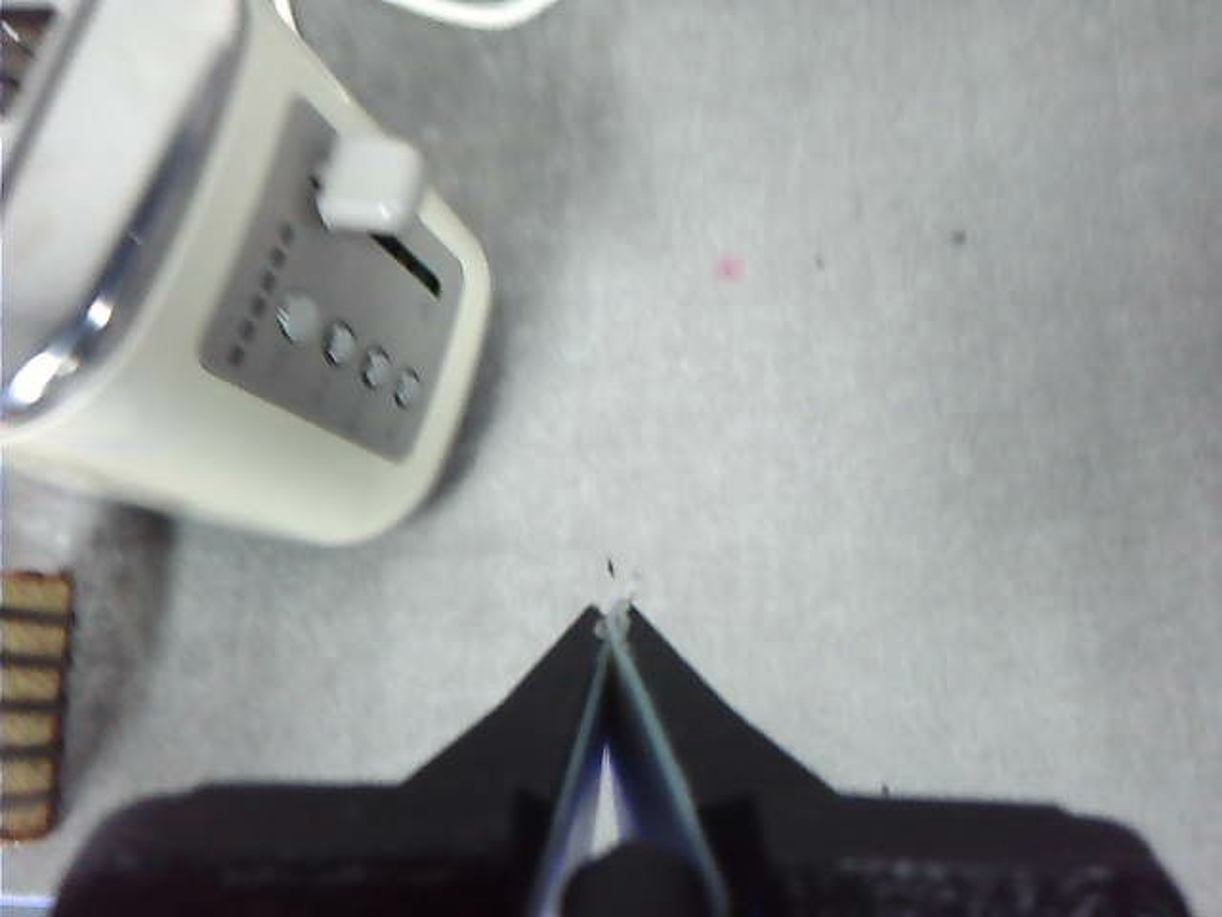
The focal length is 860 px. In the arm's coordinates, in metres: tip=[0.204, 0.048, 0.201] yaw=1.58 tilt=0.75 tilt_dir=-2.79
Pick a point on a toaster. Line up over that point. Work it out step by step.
Toaster: at (249, 295)
Spot straight below the gripper: (777, 697)
Offset right in the picture: about -0.119 m
Offset up in the picture: about 0.097 m
Picture right, in the arm's axes = (cos(yaw), sin(yaw)) = (cos(1.58), sin(1.58)) = (-0.009, 1.000)
Picture up, in the arm's axes = (-sin(yaw), cos(yaw)) = (-1.000, -0.009)
Move = offset right * picture right + offset up * picture up = -0.119 * (-0.009, 1.000) + 0.097 * (-1.000, -0.009) = (-0.096, -0.120) m
Target = tip + move = (0.204, 0.048) + (-0.096, -0.120) = (0.108, -0.072) m
Length of the move = sqrt((-0.096)^2 + (-0.120)^2) = 0.154 m
Lined up before moving (within 0.02 m)? 0.154 >= 0.02, so no
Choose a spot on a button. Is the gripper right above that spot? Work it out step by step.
Button: at (337, 339)
Spot straight below the gripper: (777, 697)
Offset right in the picture: about -0.118 m
Offset up in the picture: about 0.102 m
Picture right, in the arm's axes = (cos(yaw), sin(yaw)) = (cos(1.58), sin(1.58)) = (-0.009, 1.000)
Picture up, in the arm's axes = (-sin(yaw), cos(yaw)) = (-1.000, -0.009)
Move = offset right * picture right + offset up * picture up = -0.118 * (-0.009, 1.000) + 0.102 * (-1.000, -0.009) = (-0.101, -0.119) m
Target = tip + move = (0.204, 0.048) + (-0.101, -0.119) = (0.103, -0.071) m
Length of the move = sqrt((-0.101)^2 + (-0.119)^2) = 0.156 m
Lined up (within 0.02 m)? 0.156 >= 0.02, so no
